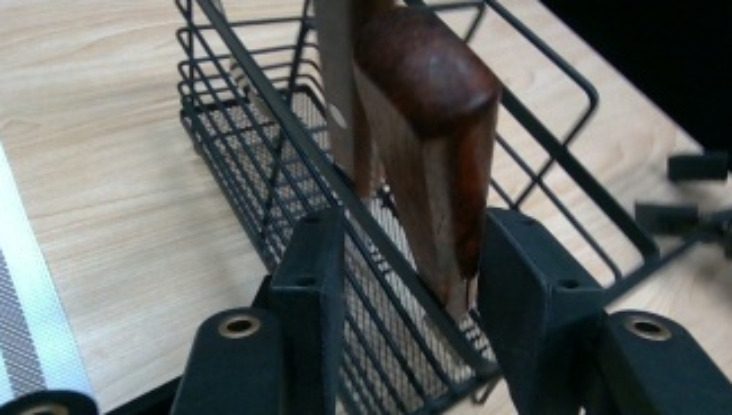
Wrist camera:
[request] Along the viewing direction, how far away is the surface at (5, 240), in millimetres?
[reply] 232mm
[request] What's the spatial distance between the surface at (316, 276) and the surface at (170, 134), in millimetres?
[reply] 251mm
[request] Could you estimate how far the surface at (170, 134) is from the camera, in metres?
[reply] 0.296m
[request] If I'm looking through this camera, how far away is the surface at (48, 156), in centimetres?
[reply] 26.6cm
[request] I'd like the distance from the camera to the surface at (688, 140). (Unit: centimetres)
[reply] 44.5cm
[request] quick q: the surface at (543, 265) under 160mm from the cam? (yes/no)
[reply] Yes
